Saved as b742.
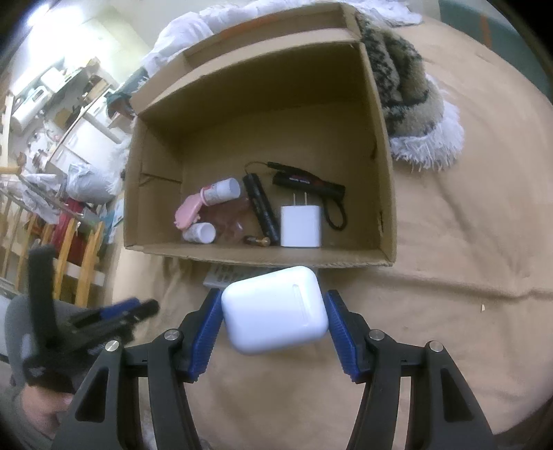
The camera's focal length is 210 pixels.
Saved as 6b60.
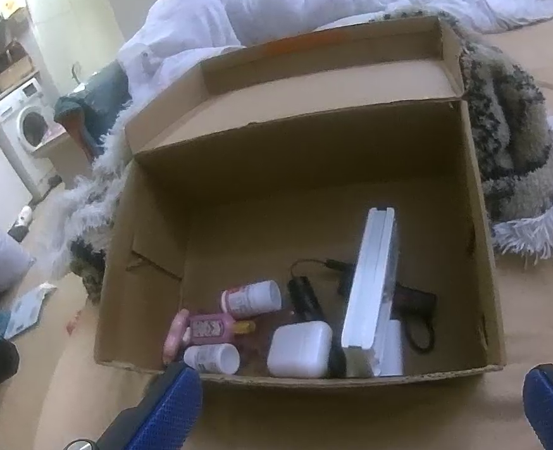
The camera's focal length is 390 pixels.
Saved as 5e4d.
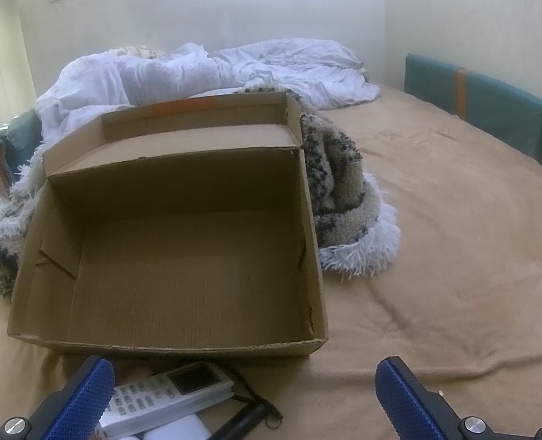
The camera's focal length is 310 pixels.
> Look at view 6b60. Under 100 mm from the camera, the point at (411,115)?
No.
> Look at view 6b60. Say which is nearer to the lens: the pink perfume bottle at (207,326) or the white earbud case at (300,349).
The white earbud case.
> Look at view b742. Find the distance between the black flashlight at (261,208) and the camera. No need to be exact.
Approximately 239 mm.
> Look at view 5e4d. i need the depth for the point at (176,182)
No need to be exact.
Approximately 326 mm.
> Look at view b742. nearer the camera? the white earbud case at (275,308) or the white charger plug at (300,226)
The white earbud case.
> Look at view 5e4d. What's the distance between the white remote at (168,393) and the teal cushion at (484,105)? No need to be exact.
Approximately 1306 mm.
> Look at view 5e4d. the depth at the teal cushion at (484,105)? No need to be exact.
Approximately 943 mm.
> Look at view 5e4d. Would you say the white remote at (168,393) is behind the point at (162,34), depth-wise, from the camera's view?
No.
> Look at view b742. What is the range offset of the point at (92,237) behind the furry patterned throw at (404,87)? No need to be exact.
Approximately 920 mm.
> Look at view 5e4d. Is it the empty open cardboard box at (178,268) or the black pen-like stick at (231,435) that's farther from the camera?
The empty open cardboard box.
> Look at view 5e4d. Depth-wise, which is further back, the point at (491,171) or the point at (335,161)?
The point at (491,171).
